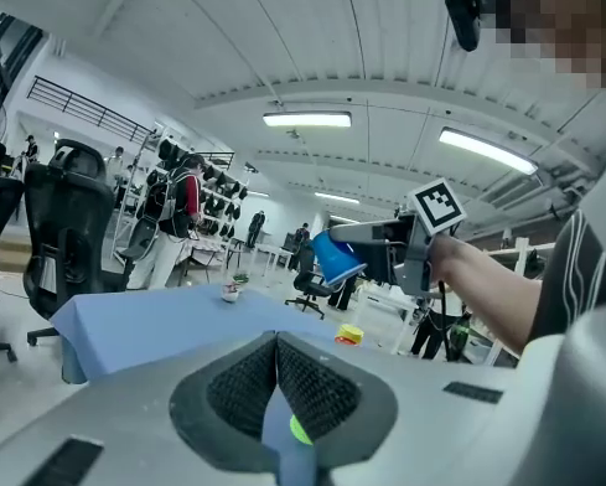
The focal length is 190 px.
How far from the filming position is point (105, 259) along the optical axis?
173.9cm

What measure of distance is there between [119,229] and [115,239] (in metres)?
0.156

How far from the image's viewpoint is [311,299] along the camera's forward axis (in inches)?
131.25

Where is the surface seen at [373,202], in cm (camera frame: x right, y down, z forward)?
(196.4, -109.8, 504.8)

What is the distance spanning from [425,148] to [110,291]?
379.2 centimetres

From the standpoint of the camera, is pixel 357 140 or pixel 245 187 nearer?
pixel 357 140

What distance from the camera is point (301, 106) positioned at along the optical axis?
2.288 m

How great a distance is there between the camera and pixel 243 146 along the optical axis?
12.815ft

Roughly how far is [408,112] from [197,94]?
3135mm

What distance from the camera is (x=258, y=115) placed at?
8.844 ft

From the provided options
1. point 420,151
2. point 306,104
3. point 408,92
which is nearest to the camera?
point 408,92

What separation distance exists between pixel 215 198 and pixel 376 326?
10.236 ft

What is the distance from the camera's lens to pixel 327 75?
167.7 centimetres

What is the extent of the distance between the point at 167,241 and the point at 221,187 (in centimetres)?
179.9

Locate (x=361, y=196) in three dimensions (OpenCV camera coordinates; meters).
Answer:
(1.641, -1.284, 5.118)

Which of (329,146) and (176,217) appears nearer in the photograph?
(176,217)

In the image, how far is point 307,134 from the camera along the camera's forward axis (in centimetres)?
304.5

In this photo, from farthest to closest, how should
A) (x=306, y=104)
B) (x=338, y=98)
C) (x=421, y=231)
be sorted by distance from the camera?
(x=306, y=104)
(x=338, y=98)
(x=421, y=231)

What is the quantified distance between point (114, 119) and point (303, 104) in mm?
6823

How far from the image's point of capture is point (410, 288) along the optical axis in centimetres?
24.7

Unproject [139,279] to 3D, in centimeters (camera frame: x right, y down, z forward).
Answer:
(-173.9, 41.1, 153.4)

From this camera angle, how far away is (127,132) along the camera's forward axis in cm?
427.3

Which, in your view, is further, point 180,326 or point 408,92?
point 408,92
